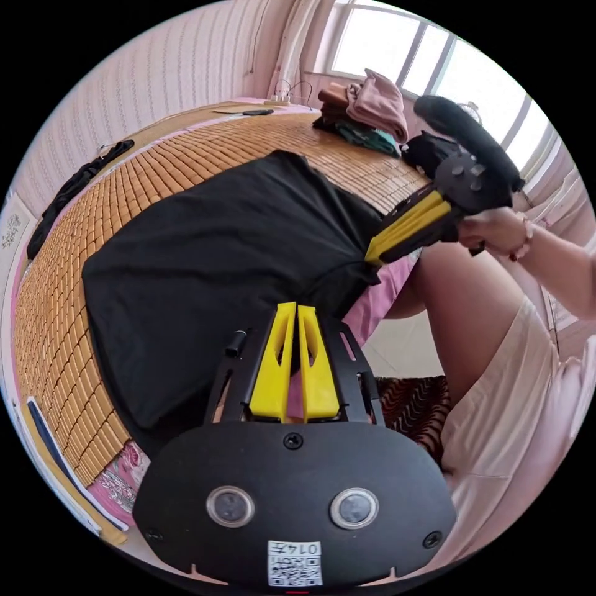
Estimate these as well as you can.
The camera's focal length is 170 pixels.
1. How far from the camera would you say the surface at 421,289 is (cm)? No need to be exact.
32
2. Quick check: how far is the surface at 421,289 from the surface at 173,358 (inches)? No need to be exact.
17
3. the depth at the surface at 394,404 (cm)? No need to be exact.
31
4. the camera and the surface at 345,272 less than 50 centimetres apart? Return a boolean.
true
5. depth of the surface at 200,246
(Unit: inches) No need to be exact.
8
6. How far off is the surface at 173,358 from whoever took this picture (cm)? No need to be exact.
15
